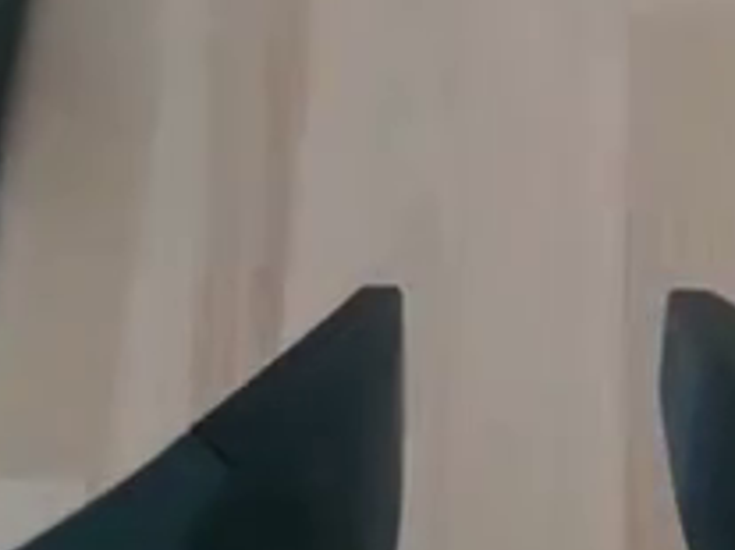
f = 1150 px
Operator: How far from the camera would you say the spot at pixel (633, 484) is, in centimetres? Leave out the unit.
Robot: 29.6
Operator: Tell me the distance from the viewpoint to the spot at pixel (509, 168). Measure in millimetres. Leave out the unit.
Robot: 317
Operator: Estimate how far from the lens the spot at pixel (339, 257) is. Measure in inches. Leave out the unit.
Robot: 12.7
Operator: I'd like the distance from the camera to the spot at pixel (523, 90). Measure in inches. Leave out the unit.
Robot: 12.6
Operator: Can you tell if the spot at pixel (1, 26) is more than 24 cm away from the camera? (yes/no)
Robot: Yes
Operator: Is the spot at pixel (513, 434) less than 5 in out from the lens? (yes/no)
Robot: No
